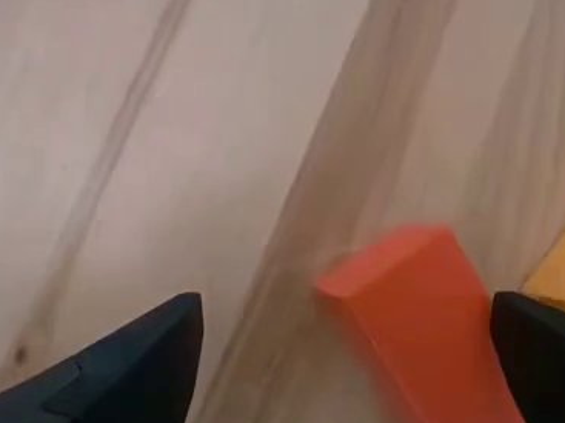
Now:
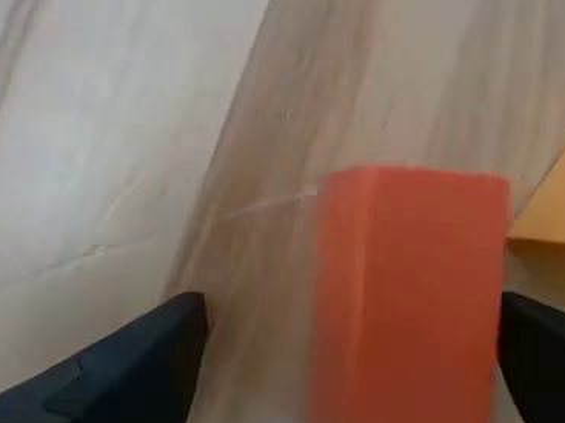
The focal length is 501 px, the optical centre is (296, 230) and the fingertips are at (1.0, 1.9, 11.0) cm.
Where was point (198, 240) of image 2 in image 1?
[265, 285]
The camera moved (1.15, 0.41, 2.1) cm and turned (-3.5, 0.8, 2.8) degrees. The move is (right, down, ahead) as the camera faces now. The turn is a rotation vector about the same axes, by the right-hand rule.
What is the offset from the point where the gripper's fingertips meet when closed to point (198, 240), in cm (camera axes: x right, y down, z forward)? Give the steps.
Match in image 1: (265, 285)
Lens distortion: small
Corrected for the turn = (265, 285) rotated by (3.5, -0.8, -2.8) degrees = (260, 256)
Shift in x = 260 - 198 = 62 px
Pixels from centre = 260 - 296 = -36 px
Depth = (focal length * move right - pixels from centre * move ahead) / shift = (501 * 1.15 - (-36) * 2.1) / 62 = (576.15 - (-75.6)) / 62 = 651.75 / 62 = 10.5 cm
Right of the camera = (x - centre x) * depth / focal length = (198 - 296) * 10.5 / 501 = -2.1 cm
Down from the camera = (y - centre y) * depth / focal length = (240 - 230) * 10.5 / 501 = 0.2 cm
From the fingertips = (right, down, depth) - fingertips = (-2.1, 0.2, 10.5) - (1.0, 1.9, 11.0) = (-3.1, -1.7, -0.5) cm
Would the fingertips close on that exact spot? maybe
